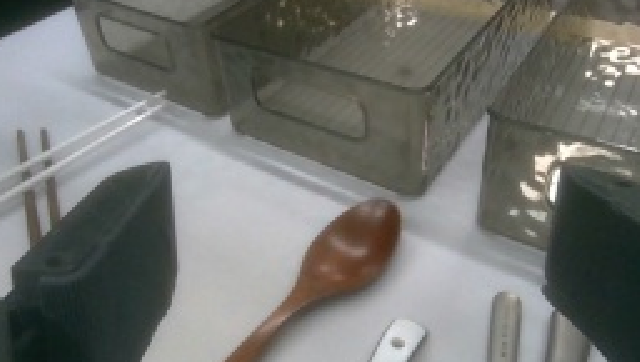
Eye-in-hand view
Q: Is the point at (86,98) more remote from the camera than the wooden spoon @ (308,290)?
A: yes
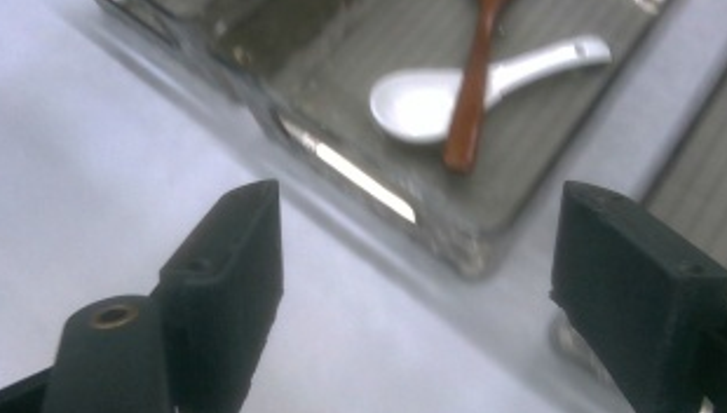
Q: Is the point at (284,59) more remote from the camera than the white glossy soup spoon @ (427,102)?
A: yes
